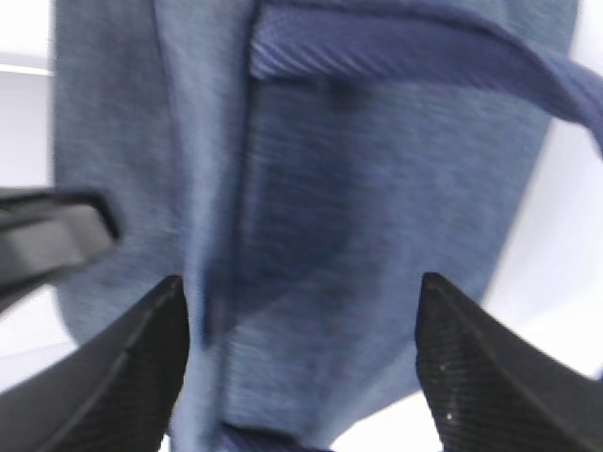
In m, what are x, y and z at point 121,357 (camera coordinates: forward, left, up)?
(0.080, 0.032, -0.026)

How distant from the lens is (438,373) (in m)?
0.104

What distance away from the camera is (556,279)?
0.249m

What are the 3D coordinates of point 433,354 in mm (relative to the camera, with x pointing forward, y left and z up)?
(106, -30, -33)

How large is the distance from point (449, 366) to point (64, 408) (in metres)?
0.072

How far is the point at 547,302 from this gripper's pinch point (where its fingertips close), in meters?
0.189

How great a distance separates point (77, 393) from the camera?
0.070 m

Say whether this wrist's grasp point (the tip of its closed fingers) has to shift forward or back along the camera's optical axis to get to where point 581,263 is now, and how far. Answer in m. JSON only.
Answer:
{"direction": "forward", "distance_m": 0.119}

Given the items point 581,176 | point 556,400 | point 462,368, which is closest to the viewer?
point 556,400

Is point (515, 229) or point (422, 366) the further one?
point (515, 229)

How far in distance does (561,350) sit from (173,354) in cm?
22.2

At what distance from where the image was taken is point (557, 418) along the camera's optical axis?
0.062 meters

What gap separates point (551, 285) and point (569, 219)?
0.037 metres

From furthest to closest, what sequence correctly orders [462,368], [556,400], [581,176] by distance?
[581,176]
[462,368]
[556,400]

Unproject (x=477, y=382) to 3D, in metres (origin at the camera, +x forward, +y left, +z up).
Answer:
(0.085, -0.031, -0.032)

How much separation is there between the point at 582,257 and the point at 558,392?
0.200m

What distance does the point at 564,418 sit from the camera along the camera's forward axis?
0.062 m

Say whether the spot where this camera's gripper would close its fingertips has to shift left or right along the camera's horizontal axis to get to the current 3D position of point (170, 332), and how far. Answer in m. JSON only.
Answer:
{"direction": "left", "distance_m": 0.029}

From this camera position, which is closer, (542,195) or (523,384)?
(523,384)

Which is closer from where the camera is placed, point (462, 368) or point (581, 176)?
point (462, 368)

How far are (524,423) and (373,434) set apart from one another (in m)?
0.313

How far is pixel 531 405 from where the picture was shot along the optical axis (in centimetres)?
6.6

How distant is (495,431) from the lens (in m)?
0.077

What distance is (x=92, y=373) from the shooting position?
0.247ft

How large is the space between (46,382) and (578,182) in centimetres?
25.0

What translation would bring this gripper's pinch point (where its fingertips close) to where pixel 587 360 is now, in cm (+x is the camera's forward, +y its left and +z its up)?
(11.9, -14.7, -5.2)

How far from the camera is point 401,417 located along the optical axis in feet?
1.064
